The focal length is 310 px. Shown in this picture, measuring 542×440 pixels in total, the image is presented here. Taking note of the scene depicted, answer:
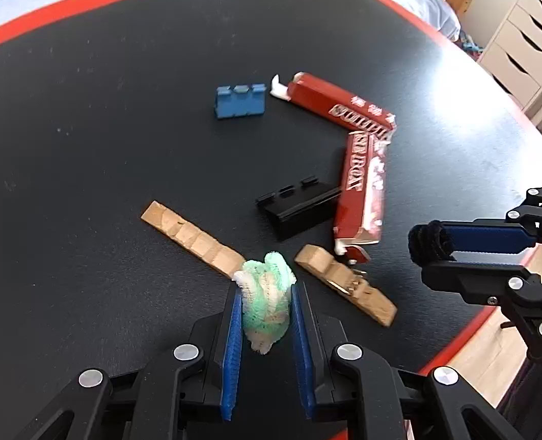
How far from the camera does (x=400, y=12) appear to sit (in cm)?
39.4

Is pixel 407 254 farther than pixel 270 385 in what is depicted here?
Yes

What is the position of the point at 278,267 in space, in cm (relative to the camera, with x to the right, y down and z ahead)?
(0.3, 1.8, 12.1)

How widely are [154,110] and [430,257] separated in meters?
0.189

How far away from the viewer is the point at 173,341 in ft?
0.418

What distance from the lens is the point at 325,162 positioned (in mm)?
194

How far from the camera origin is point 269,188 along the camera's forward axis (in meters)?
0.176

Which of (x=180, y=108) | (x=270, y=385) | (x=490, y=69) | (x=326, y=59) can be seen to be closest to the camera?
(x=270, y=385)

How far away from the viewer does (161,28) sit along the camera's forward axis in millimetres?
246

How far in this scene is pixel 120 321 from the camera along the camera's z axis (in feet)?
0.415

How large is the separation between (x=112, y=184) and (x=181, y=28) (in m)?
0.186

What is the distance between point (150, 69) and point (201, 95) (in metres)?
0.055

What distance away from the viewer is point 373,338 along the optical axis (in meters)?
0.144

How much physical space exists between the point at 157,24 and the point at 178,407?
317 mm

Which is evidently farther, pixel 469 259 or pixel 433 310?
pixel 469 259

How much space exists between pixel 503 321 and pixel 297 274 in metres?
0.898

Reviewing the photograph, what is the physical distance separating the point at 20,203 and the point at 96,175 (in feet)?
0.173

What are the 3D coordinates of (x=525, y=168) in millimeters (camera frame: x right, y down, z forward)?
(274, -55, 251)

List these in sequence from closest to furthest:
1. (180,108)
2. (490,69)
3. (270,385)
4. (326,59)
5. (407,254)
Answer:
(270,385)
(407,254)
(180,108)
(326,59)
(490,69)

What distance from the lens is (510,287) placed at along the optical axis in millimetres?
102

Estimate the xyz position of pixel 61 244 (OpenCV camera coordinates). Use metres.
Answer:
(-0.109, 0.013, 0.137)

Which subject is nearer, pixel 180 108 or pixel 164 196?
pixel 164 196

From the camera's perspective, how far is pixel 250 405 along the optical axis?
4.71 inches
